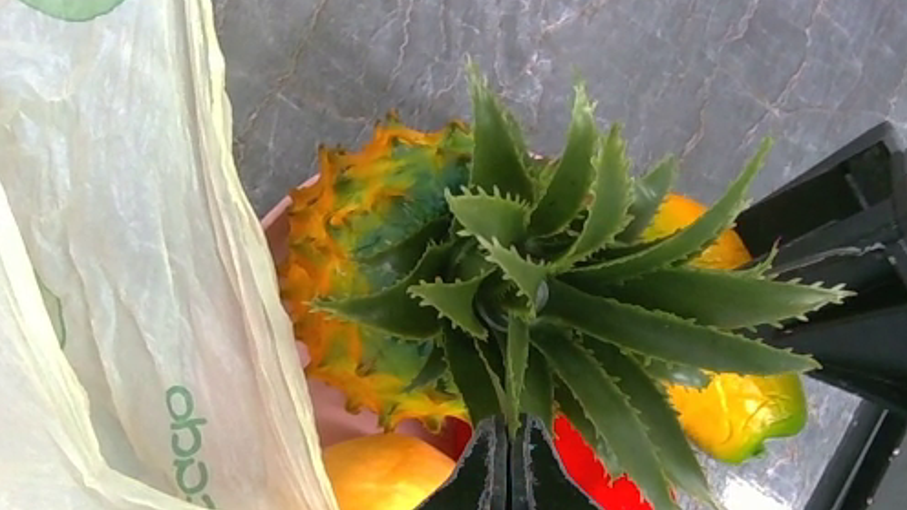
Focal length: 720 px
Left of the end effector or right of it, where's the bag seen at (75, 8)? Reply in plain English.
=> Relative to my fingers, the bag seen at (75, 8) is on my left.
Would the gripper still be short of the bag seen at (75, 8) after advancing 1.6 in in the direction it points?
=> yep
